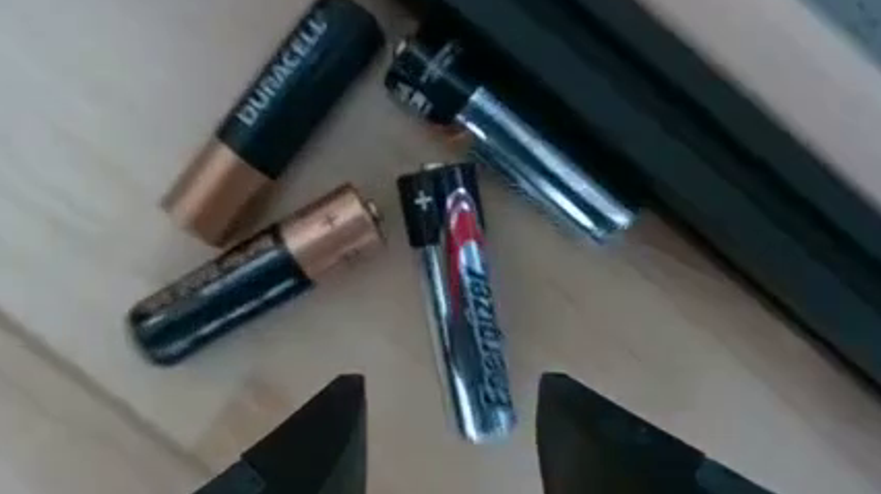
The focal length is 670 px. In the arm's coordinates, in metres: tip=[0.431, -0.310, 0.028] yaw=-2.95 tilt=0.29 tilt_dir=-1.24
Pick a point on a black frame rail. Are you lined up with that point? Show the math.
Black frame rail: at (687, 81)
Spot straight below the gripper: (445, 391)
Error right in the image ≈ 0.037 m
Error up in the image ≈ 0.053 m
Image right, in the arm's axes = (cos(yaw), sin(yaw)) = (cos(-2.95), sin(-2.95)) = (-0.982, -0.190)
Image up, in the arm's axes = (-sin(yaw), cos(yaw)) = (0.190, -0.982)
Move = error right * image right + error up * image up = 0.037 * (-0.982, -0.190) + 0.053 * (0.190, -0.982) = (-0.026, -0.059) m
Goal = tip + move = (0.431, -0.310) + (-0.026, -0.059) = (0.405, -0.369) m
Length of the move = sqrt((-0.026)^2 + (-0.059)^2) = 0.064 m
Lined up (within 0.02 m)? 0.064 >= 0.02, so no
